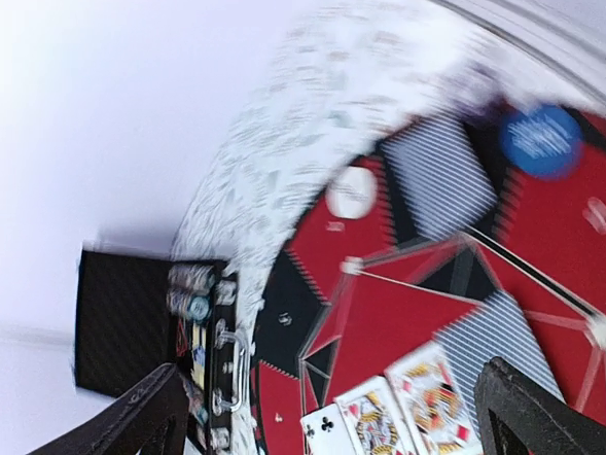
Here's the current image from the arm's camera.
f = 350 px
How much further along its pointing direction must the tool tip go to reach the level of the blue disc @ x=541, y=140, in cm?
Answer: The blue disc @ x=541, y=140: 12.7 cm.
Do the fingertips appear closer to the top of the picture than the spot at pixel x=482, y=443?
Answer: Yes.
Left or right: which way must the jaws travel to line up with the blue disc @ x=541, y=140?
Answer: That's right.
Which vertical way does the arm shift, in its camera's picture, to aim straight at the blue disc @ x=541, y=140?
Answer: Shift up.
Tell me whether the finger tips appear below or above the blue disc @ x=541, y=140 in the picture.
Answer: The finger tips appear below the blue disc @ x=541, y=140 in the picture.
